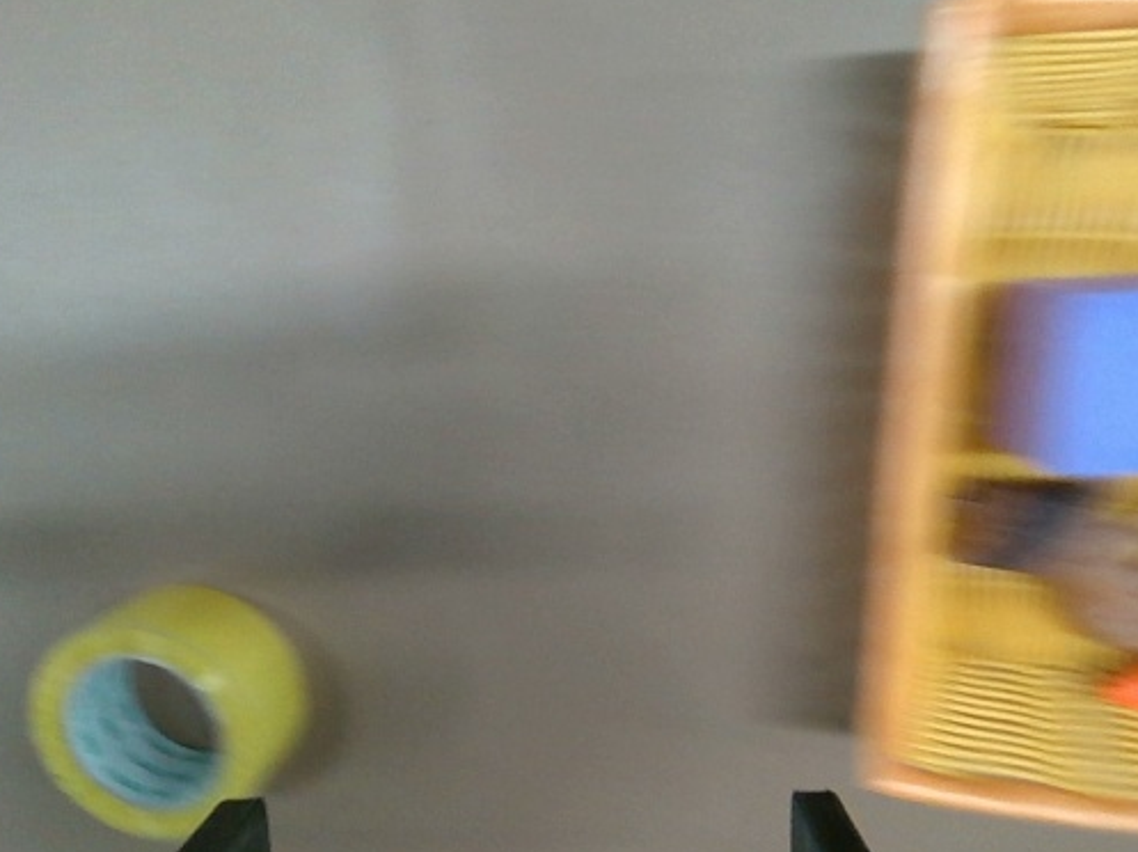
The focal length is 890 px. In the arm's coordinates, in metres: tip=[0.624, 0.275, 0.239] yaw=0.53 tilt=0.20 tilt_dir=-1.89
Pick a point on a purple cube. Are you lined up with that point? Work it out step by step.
Purple cube: at (1125, 372)
Where the gripper would land: (644, 489)
Offset right in the image ≈ 0.164 m
Offset up in the image ≈ 0.060 m
Image right, in the arm's axes = (cos(yaw), sin(yaw)) = (cos(0.53), sin(0.53)) = (0.863, 0.506)
Image up, in the arm's axes = (-sin(yaw), cos(yaw)) = (-0.506, 0.863)
Move = offset right * image right + offset up * image up = 0.164 * (0.863, 0.506) + 0.060 * (-0.506, 0.863) = (0.111, 0.135) m
Target = tip + move = (0.624, 0.275) + (0.111, 0.135) = (0.735, 0.410) m
Length of the move = sqrt(0.111^2 + 0.135^2) = 0.175 m
Lined up (within 0.02 m)? 0.175 >= 0.02, so no
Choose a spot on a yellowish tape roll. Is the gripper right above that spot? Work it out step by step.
Yellowish tape roll: at (147, 784)
Where the gripper would land: (644, 489)
Offset right in the image ≈ -0.233 m
Offset up in the image ≈ -0.140 m
Image right, in the arm's axes = (cos(yaw), sin(yaw)) = (cos(0.53), sin(0.53)) = (0.863, 0.506)
Image up, in the arm's axes = (-sin(yaw), cos(yaw)) = (-0.506, 0.863)
Move = offset right * image right + offset up * image up = -0.233 * (0.863, 0.506) + (-0.140) * (-0.506, 0.863) = (-0.130, -0.239) m
Target = tip + move = (0.624, 0.275) + (-0.130, -0.239) = (0.494, 0.036) m
Length of the move = sqrt((-0.130)^2 + (-0.239)^2) = 0.272 m
Lined up (within 0.02 m)? 0.272 >= 0.02, so no
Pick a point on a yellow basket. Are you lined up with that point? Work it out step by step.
Yellow basket: at (1109, 131)
Where the gripper would land: (644, 489)
Offset right in the image ≈ 0.169 m
Offset up in the image ≈ 0.140 m
Image right, in the arm's axes = (cos(yaw), sin(yaw)) = (cos(0.53), sin(0.53)) = (0.863, 0.506)
Image up, in the arm's axes = (-sin(yaw), cos(yaw)) = (-0.506, 0.863)
Move = offset right * image right + offset up * image up = 0.169 * (0.863, 0.506) + 0.140 * (-0.506, 0.863) = (0.075, 0.206) m
Target = tip + move = (0.624, 0.275) + (0.075, 0.206) = (0.699, 0.481) m
Length of the move = sqrt(0.075^2 + 0.206^2) = 0.219 m
Lined up (within 0.02 m)? 0.219 >= 0.02, so no
